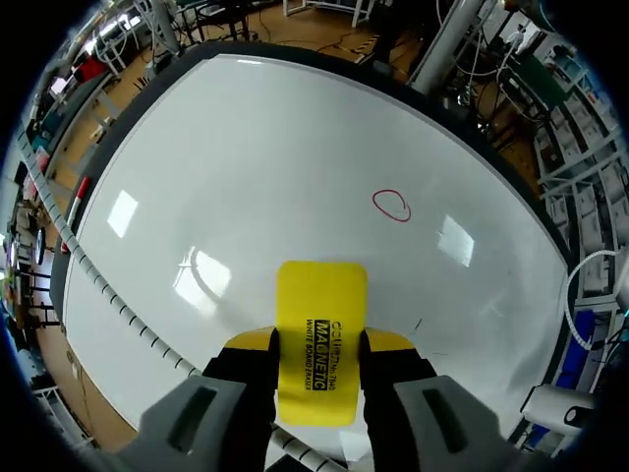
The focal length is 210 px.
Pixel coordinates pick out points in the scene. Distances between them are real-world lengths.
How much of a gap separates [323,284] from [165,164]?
218 millimetres

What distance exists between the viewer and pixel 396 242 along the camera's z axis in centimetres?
17.4

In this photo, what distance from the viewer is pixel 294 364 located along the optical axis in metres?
0.097

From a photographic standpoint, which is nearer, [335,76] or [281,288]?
[281,288]

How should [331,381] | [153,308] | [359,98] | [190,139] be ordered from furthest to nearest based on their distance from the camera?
[359,98]
[190,139]
[153,308]
[331,381]

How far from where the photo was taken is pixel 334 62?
0.737ft

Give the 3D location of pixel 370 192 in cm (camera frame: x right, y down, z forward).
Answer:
(4.6, -4.4, 18.2)

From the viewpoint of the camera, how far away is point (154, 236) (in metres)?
0.159

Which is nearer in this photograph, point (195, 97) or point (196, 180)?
point (196, 180)

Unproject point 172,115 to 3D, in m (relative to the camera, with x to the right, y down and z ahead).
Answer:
(-0.200, -0.171, 0.189)

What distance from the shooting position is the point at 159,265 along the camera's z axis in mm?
154

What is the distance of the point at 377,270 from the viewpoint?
168 millimetres

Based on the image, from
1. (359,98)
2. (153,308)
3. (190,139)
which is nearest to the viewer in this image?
(153,308)

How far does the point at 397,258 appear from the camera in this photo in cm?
17.2

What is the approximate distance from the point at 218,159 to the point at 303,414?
0.224 m

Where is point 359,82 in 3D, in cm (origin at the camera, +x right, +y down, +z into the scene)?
(5.4, -21.4, 21.6)

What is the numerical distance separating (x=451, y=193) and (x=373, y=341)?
185 millimetres

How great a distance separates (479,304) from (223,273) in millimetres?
257

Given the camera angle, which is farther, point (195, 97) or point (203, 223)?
point (195, 97)

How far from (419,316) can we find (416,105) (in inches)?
10.23

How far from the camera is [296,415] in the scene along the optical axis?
0.092 meters

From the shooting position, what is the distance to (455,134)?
0.211 m

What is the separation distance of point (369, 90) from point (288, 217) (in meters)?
0.202
